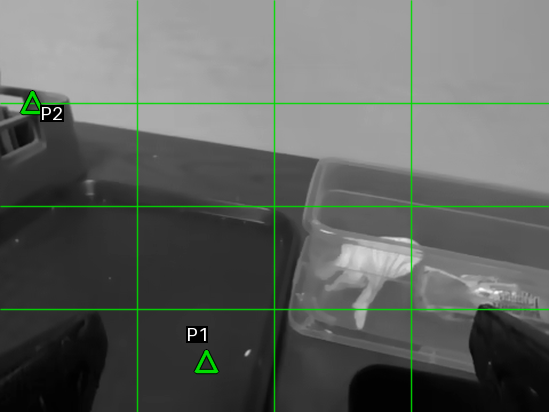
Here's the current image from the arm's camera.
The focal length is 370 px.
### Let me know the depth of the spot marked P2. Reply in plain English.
Depth: 48.1cm.

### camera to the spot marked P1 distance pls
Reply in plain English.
Roughly 27.5cm from the viewpoint.

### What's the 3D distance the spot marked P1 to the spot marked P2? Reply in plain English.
Close to 41.7cm.

